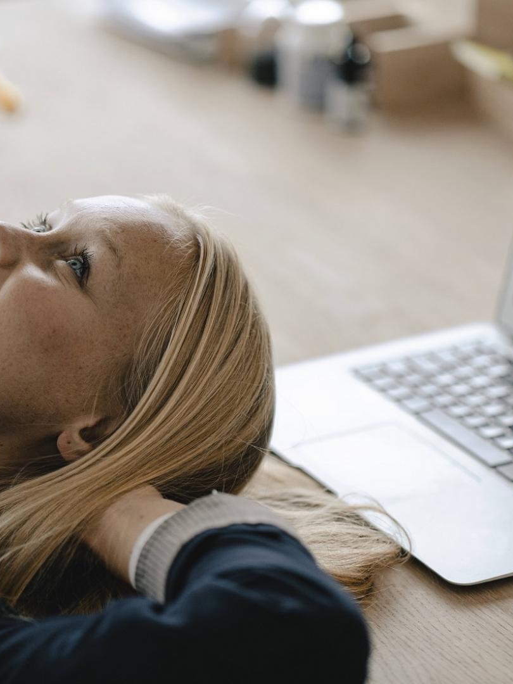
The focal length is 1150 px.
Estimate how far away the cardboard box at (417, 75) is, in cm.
190.1
